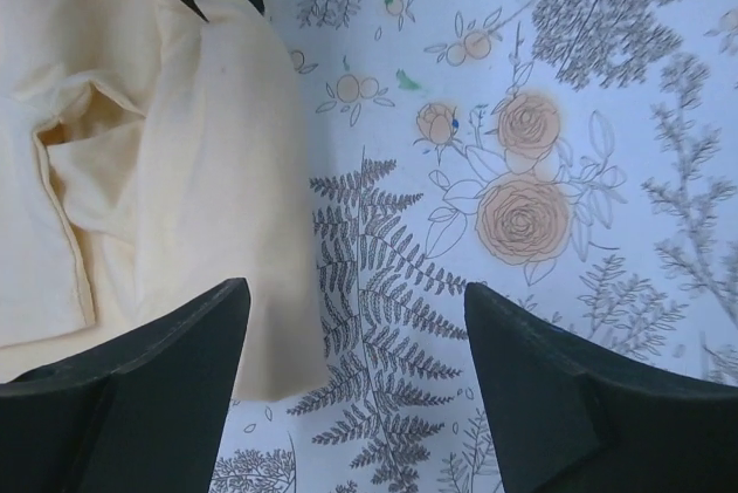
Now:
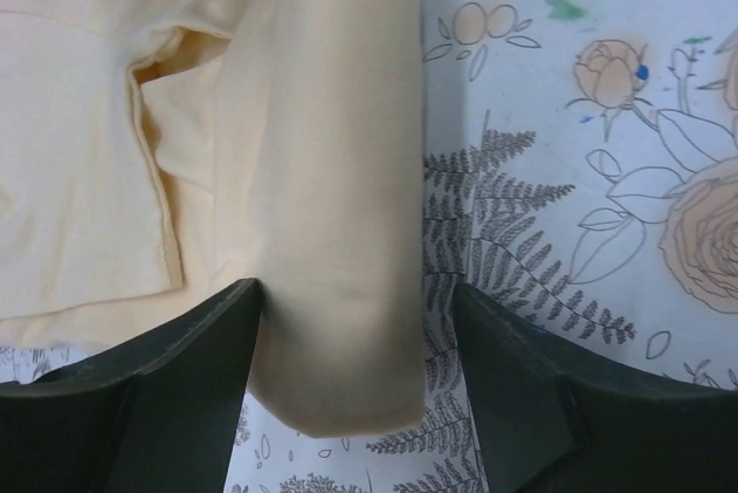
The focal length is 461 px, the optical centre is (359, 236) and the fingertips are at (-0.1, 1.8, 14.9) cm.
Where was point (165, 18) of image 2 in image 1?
[73, 77]
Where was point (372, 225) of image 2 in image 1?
[293, 231]
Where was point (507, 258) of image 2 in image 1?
[384, 246]
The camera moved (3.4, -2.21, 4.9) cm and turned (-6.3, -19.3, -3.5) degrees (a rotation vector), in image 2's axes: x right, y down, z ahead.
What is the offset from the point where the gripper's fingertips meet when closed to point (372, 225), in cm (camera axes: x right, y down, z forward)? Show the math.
In image 1: (293, 231)
Lens distortion: small
With the camera's turn undone = (293, 231) rotated by (6.3, 19.3, 3.5) degrees = (452, 180)
Parallax in x = 452 - 372 = 80 px
Pixels from centre = 452 - 359 = 93 px
Depth = (focal length * move right - pixels from centre * move ahead) / parallax = (461 * 3.4 - 93 * 4.9) / 80 = (1567.4 - 455.7) / 80 = 1111.7 / 80 = 13.9 cm
Right of the camera = (x - centre x) * depth / focal length = (372 - 359) * 13.9 / 461 = 0.4 cm
Down from the camera = (y - centre y) * depth / focal length = (225 - 236) * 13.9 / 461 = -0.3 cm
From the fingertips = (right, down, depth) - fingertips = (0.4, -0.3, 13.9) - (-0.1, 1.8, 14.9) = (0.5, -2.1, -1.0) cm
Between the fingers? no
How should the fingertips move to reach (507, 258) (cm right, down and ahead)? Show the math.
In image 1: (384, 246)
Lens distortion: small
With the camera's turn undone = (384, 246) rotated by (6.3, 19.3, 3.5) degrees = (550, 200)
Parallax in y = 200 - 258 = -58 px
Pixels from centre = 200 - 236 = -36 px
Depth = (focal length * move down - pixels from centre * move ahead) / parallax = (461 * (-2.21) - (-36) * 4.9) / (-58) = (-1018.81 - (-176.4)) / (-58) = -842.41 / (-58) = 14.5 cm
Right of the camera = (x - centre x) * depth / focal length = (507 - 359) * 14.5 / 461 = 4.7 cm
Down from the camera = (y - centre y) * depth / focal length = (258 - 236) * 14.5 / 461 = 0.7 cm
From the fingertips = (right, down, depth) - fingertips = (4.7, 0.7, 14.5) - (-0.1, 1.8, 14.9) = (4.8, -1.1, -0.4) cm
Between the fingers? maybe
